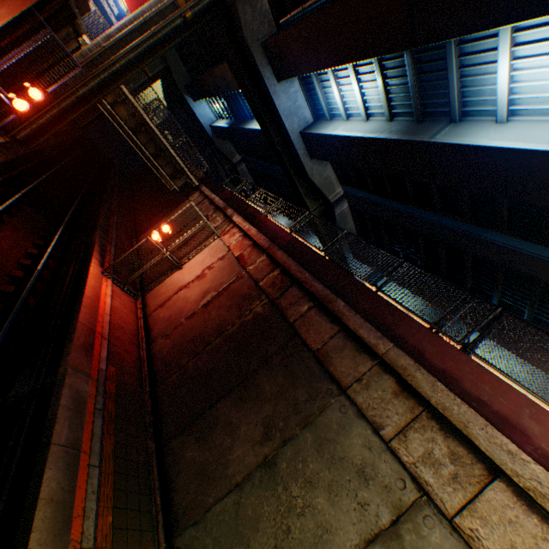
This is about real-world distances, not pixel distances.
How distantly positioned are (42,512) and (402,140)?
51.4 feet

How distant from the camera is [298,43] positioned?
13.6 m

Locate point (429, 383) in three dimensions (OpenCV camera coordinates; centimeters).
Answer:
(284, 199, 504)

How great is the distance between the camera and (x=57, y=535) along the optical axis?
428cm

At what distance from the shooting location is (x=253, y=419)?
255 inches

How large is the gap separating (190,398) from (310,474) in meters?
4.05

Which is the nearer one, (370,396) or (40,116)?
(370,396)

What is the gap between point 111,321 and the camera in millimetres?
9812

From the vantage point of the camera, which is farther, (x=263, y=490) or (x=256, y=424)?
(x=256, y=424)

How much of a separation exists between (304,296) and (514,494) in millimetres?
5536

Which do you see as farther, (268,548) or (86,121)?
(86,121)

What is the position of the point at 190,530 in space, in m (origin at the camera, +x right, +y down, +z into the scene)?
(-1.69, 5.18, 5.55)

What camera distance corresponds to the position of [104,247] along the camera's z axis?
14.0m

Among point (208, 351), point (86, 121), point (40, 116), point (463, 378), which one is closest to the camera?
point (463, 378)

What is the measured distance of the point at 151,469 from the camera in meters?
6.70

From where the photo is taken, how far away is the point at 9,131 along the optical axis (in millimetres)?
13641

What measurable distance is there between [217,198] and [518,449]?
16145 mm

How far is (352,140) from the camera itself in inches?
596

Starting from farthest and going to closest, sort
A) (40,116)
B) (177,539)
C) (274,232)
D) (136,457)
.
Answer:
(40,116) > (274,232) > (136,457) > (177,539)

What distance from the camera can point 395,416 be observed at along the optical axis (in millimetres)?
5098

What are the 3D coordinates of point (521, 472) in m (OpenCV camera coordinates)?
(3.44, 2.75, 3.81)

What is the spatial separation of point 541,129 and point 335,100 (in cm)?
1081

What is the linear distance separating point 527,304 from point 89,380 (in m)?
19.8
